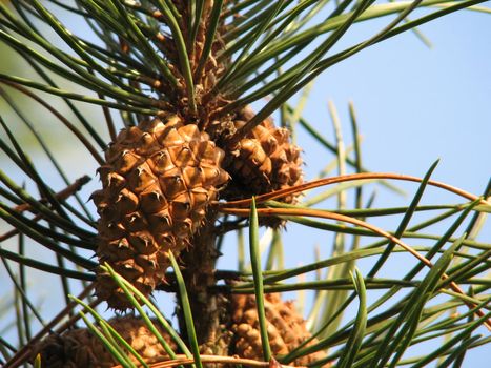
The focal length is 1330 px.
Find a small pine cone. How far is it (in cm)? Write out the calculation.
Pixel: (152, 201)
Endpoints: (110, 306), (182, 123)
Span in the image = sqrt((182 - 110)**2 + (306 - 123)**2) = 197 px
Physical span ~ 6.2 cm
Distance from the camera = focal length * physical span / span in the image = 1330 * 6.2 / 197 = 41.9 cm
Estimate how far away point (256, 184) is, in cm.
46.7
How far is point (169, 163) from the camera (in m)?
0.423
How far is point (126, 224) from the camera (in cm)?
41.2
